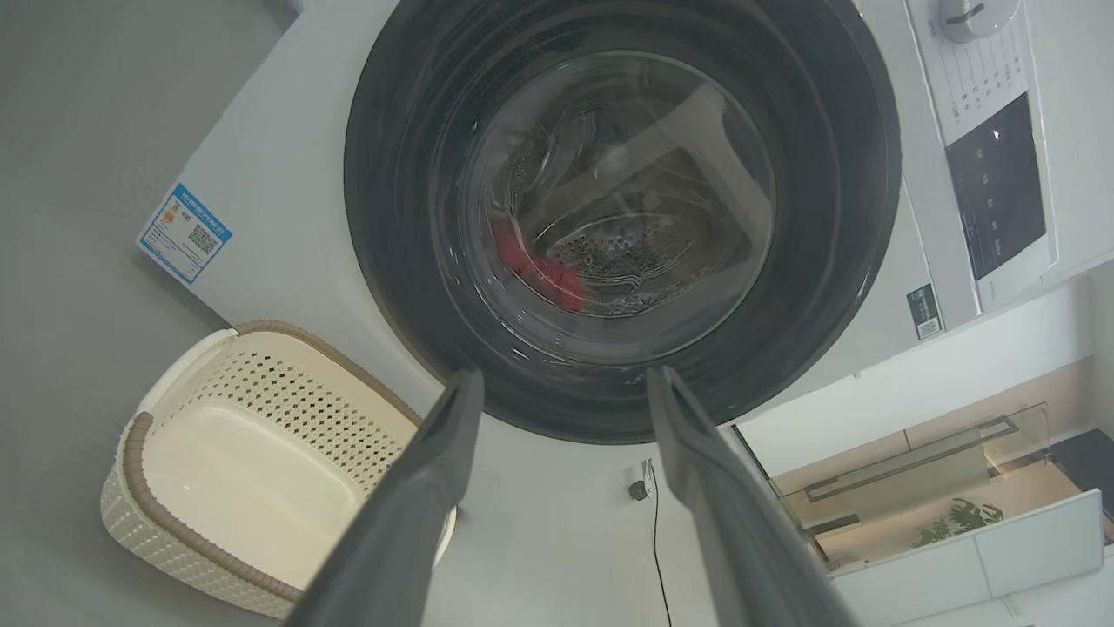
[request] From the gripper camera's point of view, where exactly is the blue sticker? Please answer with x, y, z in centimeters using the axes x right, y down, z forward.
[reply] (-37.2, -9.4, 40.7)
